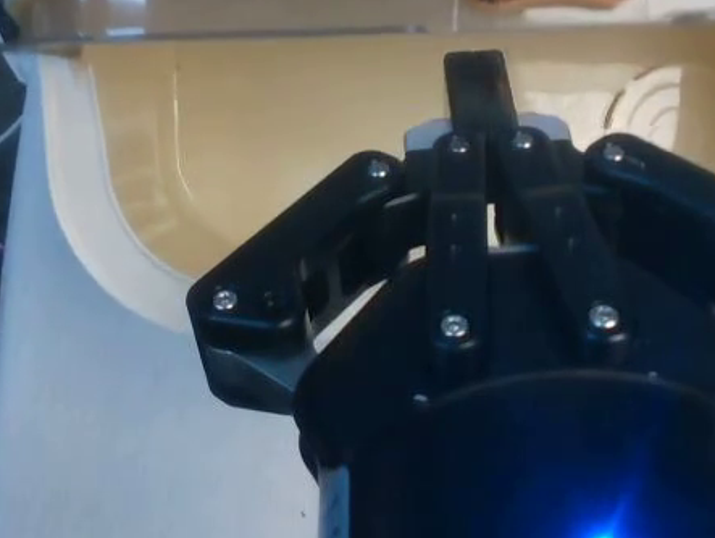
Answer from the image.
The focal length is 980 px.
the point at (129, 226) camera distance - 0.385 m
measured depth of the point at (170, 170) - 0.518 m
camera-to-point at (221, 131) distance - 0.526 m
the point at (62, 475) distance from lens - 0.555 m
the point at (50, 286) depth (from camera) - 0.545 m
